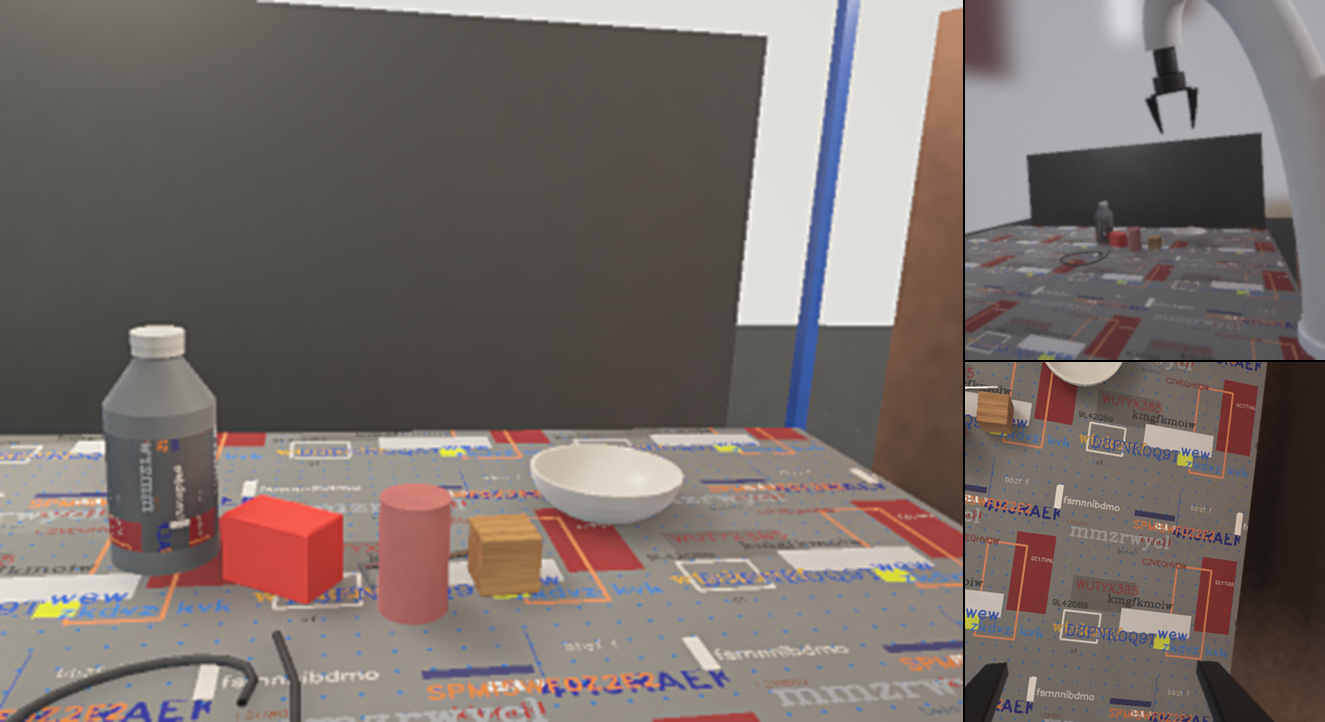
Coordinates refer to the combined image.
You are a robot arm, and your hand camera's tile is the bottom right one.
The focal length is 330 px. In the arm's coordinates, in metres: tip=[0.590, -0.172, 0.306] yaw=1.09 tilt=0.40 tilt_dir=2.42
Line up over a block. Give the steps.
Block: pixel (995, 412)
Where the gripper would land: (1077, 580)
Gap right in the picture ≈ -0.099 m
Gap up in the picture ≈ 0.207 m
Picture right, in the arm's axes = (cos(yaw), sin(yaw)) = (cos(1.09), sin(1.09)) = (0.462, 0.887)
Picture up, in the arm's axes = (-sin(yaw), cos(yaw)) = (-0.887, 0.462)
Move = gap right * picture right + gap up * picture up = -0.099 * (0.462, 0.887) + 0.207 * (-0.887, 0.462) = (-0.229, 0.008) m
Target = tip + move = (0.590, -0.172) + (-0.229, 0.008) = (0.361, -0.164) m
Distance to move = sqrt((-0.229)^2 + 0.008^2) = 0.229 m
Lined up to begin with (within 0.02 m)? 0.229 >= 0.02, so no
